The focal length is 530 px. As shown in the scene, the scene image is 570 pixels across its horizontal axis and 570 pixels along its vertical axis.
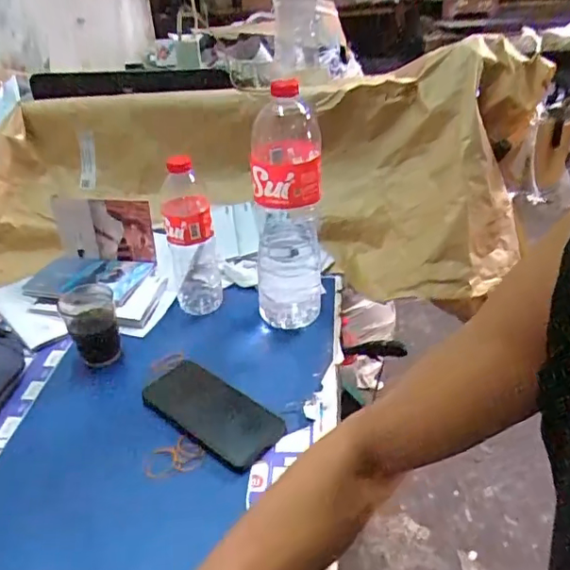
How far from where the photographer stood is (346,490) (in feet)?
1.30

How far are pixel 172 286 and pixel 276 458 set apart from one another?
13.79 inches

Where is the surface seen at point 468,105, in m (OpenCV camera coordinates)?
(0.268, -0.262, 0.778)

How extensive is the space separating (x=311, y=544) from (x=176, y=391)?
306 mm

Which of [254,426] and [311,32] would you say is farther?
[311,32]

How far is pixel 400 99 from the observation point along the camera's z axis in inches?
32.68

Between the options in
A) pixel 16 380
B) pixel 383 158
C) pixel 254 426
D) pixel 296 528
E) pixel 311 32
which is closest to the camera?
pixel 296 528

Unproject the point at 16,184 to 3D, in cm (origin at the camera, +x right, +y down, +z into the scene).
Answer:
(-46.5, -17.4, 92.5)

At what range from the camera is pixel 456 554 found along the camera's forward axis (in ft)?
4.19

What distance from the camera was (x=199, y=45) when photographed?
117.6cm

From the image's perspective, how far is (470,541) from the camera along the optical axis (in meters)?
1.28

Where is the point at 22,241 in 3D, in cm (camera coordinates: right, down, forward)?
(-44.8, -7.5, 90.9)

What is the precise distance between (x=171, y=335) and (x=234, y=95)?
1.267ft

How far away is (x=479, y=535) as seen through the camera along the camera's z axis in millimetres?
1288

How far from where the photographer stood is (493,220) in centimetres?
79.9

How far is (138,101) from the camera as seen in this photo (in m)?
0.84

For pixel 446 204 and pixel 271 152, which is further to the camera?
pixel 446 204

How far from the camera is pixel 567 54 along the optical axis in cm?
230.1

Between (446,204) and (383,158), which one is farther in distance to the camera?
(383,158)

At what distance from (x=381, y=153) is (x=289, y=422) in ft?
1.54

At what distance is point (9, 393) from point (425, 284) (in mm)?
573

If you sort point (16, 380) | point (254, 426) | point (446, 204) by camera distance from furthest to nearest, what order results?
point (446, 204) → point (16, 380) → point (254, 426)

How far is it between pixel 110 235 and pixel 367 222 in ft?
1.34
